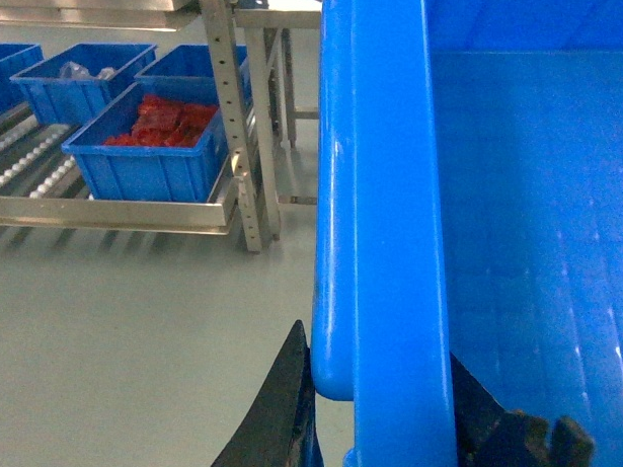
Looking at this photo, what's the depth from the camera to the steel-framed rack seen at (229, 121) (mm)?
Depth: 1043 mm.
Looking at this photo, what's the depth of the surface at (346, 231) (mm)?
Depth: 71 mm.
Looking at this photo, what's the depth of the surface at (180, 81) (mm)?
Depth: 1375 mm.
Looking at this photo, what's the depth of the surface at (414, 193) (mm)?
Depth: 70 mm.
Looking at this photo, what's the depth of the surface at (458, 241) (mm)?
Depth: 232 mm.
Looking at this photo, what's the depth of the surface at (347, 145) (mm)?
Depth: 74 mm.
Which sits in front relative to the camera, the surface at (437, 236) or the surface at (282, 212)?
The nearer one is the surface at (437, 236).
